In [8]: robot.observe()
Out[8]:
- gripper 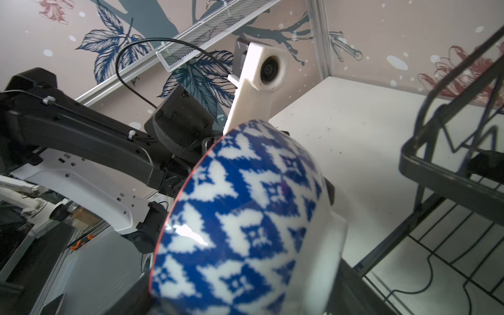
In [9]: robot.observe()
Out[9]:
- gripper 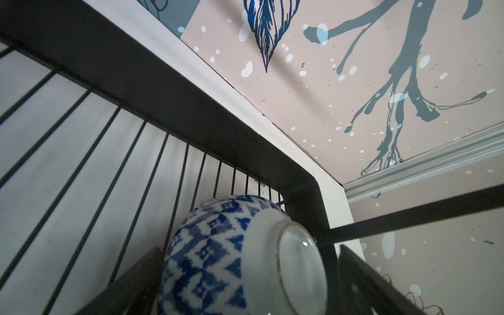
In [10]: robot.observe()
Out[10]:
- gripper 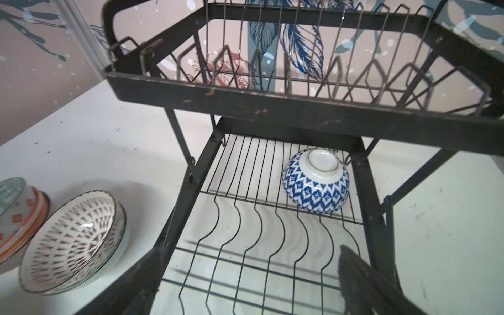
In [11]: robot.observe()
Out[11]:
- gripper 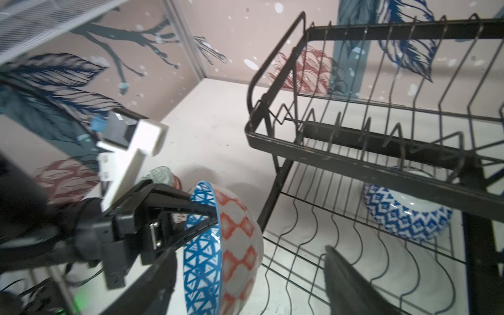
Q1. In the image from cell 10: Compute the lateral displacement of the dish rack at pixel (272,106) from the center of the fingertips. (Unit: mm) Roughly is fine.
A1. Right 11 mm.

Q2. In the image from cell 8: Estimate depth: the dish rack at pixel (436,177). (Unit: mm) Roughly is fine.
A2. 108 mm.

